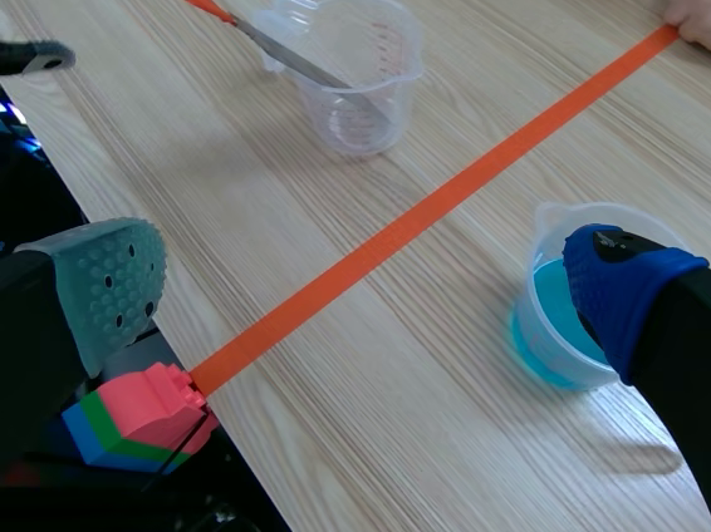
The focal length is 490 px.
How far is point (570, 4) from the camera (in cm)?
47.9
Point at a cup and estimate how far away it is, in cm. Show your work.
Location: (361, 37)
Edge pixels: (323, 0), (400, 135)
Apparent size = √((400 - 323)² + (135 - 0)²) = 155 px
Real size ≈ 10.8 cm
Depth = focal length · real size / apparent size = 490 · 10.8 / 155 = 34.1 cm
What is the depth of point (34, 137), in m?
0.388
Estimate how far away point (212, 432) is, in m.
0.296
